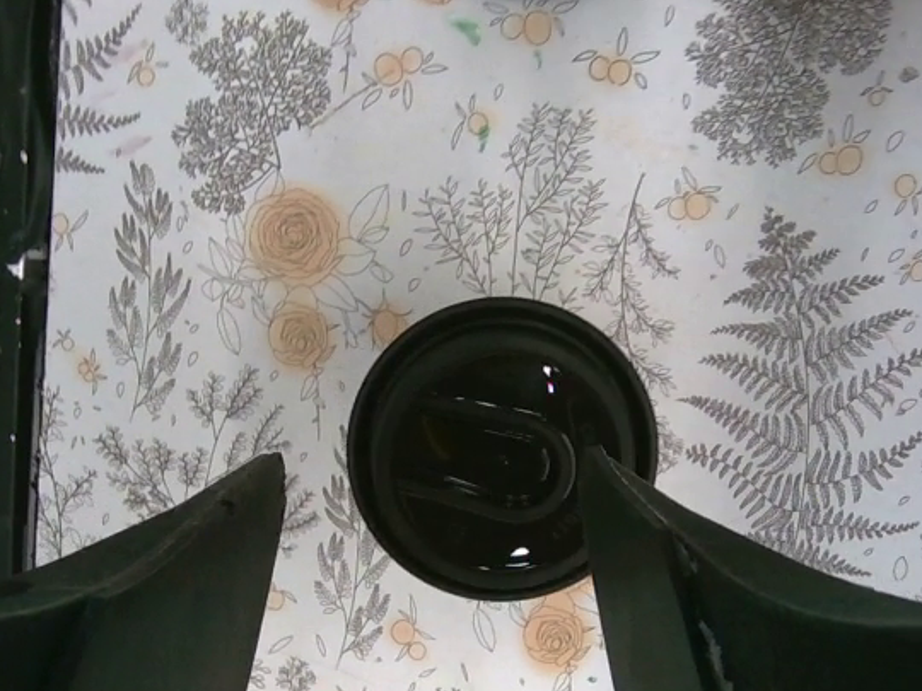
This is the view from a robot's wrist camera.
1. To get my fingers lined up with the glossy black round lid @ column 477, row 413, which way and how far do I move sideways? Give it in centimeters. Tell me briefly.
Approximately 1.2 cm right.
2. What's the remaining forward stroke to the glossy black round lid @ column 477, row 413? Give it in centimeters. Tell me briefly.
About 2.7 cm, forward only.
